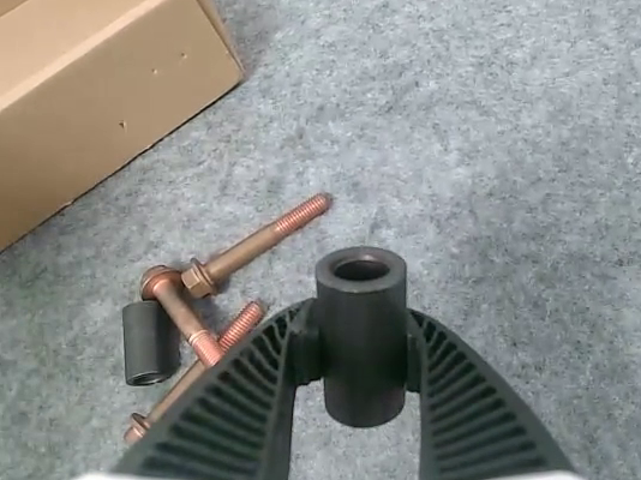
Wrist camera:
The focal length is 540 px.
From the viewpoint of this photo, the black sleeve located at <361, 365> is 0.120 m away.
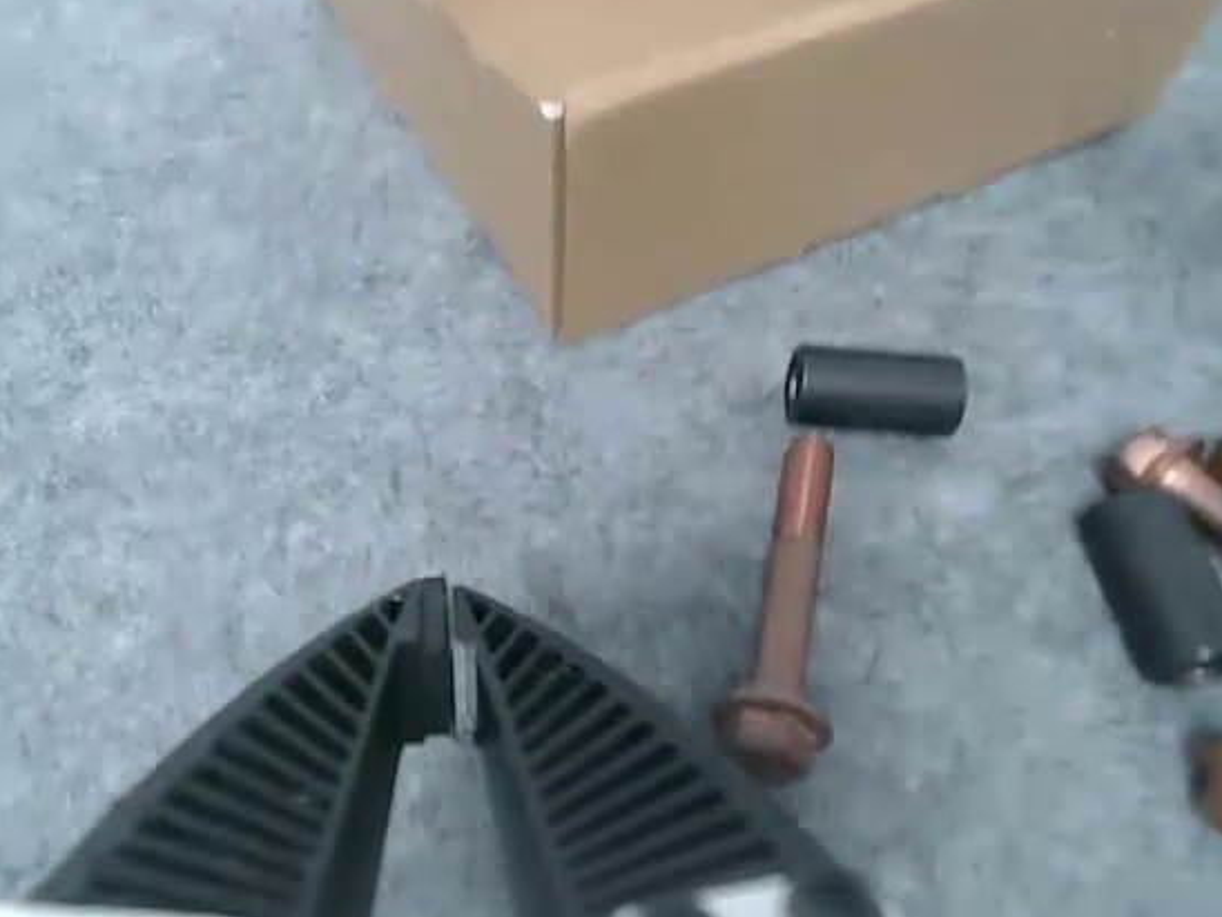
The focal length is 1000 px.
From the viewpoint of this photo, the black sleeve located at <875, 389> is 0.212 m away.
